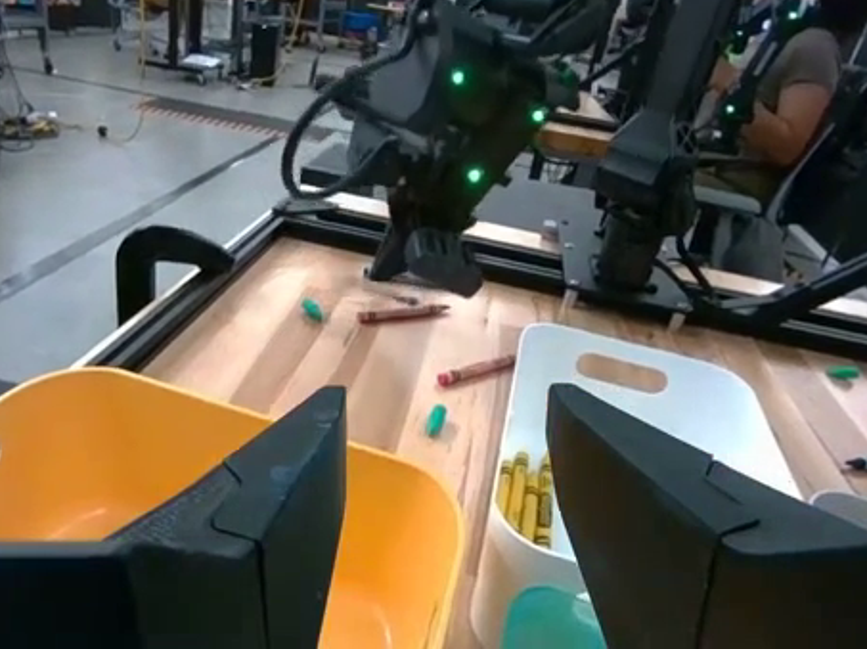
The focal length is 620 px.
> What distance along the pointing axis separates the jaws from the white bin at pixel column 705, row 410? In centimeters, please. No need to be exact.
Roughly 25 centimeters.
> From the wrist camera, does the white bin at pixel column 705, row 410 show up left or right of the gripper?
Right.
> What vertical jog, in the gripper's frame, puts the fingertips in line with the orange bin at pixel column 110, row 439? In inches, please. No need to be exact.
Down: 4 inches.
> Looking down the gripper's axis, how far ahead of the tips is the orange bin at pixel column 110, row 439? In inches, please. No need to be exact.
Roughly 6 inches.
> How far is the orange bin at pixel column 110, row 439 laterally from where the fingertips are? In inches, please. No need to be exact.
Left: 6 inches.
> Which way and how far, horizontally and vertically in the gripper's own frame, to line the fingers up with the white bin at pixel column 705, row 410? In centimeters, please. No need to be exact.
Right: 18 centimeters, then down: 14 centimeters.
